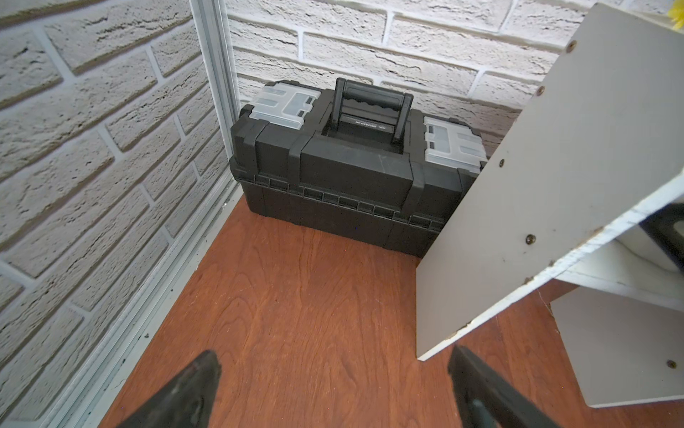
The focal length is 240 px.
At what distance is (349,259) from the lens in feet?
1.45

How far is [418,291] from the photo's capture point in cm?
40.9

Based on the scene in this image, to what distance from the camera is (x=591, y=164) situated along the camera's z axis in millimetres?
151

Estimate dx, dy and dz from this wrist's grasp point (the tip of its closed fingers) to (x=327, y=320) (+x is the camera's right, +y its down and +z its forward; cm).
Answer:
(-1.7, 9.9, 27.6)

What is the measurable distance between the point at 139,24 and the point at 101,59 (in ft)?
0.24

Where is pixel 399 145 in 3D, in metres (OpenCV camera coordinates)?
(0.099, -0.109, 0.389)

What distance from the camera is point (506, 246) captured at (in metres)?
0.21

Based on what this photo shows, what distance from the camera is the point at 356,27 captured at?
0.40 metres

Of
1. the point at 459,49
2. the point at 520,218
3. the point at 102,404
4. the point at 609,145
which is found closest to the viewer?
the point at 609,145

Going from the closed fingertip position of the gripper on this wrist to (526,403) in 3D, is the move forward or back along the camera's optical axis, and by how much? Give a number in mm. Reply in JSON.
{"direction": "back", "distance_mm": 31}

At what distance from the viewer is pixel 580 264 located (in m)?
0.17

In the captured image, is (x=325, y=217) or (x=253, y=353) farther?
(x=325, y=217)

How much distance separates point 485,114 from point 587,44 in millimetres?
305

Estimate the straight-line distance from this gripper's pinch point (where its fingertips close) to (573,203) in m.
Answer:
0.18

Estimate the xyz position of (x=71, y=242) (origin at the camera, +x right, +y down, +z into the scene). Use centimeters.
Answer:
(-31.6, 2.7, 28.3)

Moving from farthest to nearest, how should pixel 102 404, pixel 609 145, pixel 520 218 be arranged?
pixel 102 404 > pixel 520 218 > pixel 609 145

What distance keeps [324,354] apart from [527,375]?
30.5 centimetres

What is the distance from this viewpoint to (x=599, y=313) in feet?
1.15

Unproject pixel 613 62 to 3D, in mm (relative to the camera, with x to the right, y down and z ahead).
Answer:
(175, -92, 152)

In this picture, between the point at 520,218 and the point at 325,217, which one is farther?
the point at 325,217

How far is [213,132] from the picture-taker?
504 millimetres

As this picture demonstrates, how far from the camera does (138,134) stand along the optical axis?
0.34m

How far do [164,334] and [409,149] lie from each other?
428 millimetres

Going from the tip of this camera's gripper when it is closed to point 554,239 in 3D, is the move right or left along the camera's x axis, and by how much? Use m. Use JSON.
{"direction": "right", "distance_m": 0.149}

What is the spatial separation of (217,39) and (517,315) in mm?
695

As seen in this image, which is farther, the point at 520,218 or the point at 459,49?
the point at 459,49

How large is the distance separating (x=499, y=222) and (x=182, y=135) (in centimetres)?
48.9
